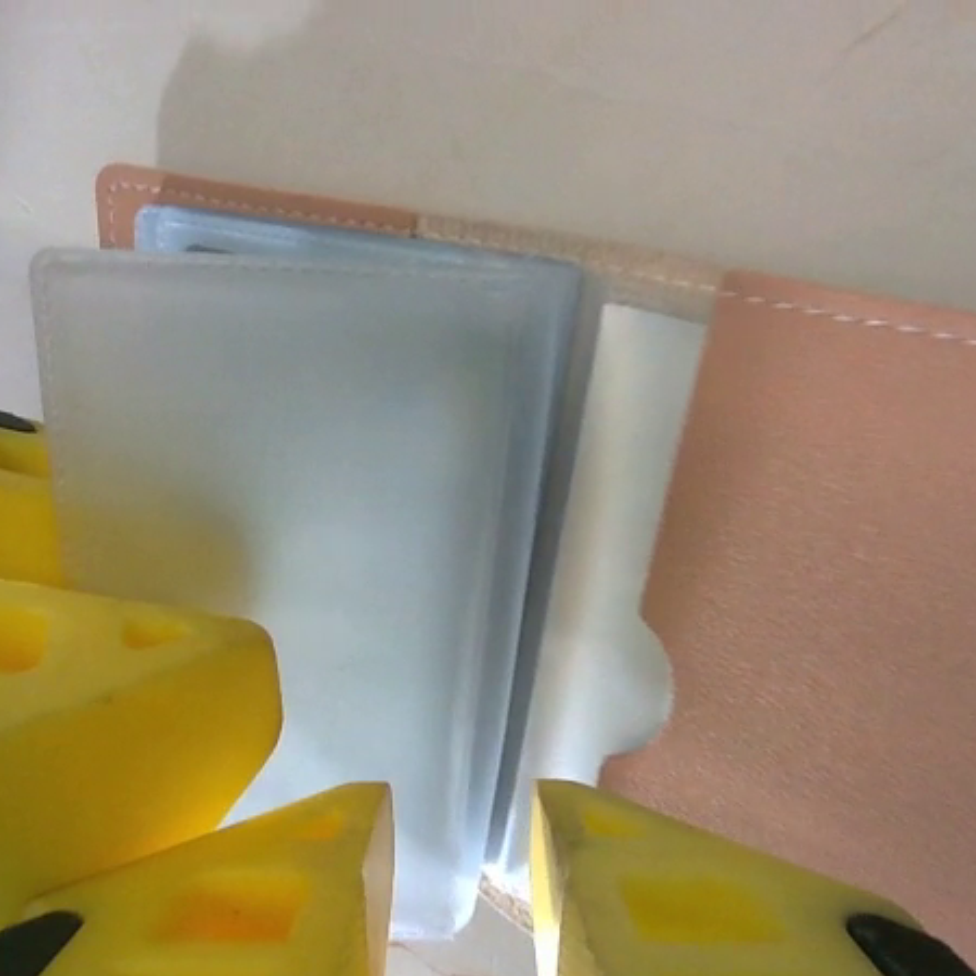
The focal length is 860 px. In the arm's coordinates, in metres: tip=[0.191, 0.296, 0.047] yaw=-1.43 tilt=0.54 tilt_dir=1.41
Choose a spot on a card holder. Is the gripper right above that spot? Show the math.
Card holder: at (933, 564)
Spot straight below the gripper: (558, 718)
Error right in the picture ~ 0.041 m
Error up in the picture ~ 0.030 m
Picture right, in the arm's axes = (cos(yaw), sin(yaw)) = (cos(-1.43), sin(-1.43)) = (0.140, -0.990)
Picture up, in the arm's axes = (-sin(yaw), cos(yaw)) = (0.990, 0.140)
Move = error right * picture right + error up * picture up = 0.041 * (0.140, -0.990) + 0.030 * (0.990, 0.140) = (0.035, -0.036) m
Target = tip + move = (0.191, 0.296) + (0.035, -0.036) = (0.226, 0.260) m
Length of the move = sqrt(0.035**2 + (-0.036)**2) = 0.050 m
Lined up (within 0.02 m)? 0.050 >= 0.02, so no
